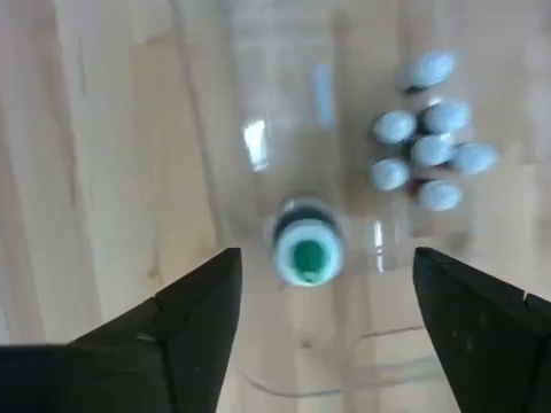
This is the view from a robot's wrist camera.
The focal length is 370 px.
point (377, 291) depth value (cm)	25.9
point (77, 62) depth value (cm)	25.0
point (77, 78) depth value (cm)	25.1
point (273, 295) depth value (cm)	26.3
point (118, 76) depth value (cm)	24.9
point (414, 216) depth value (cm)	25.0
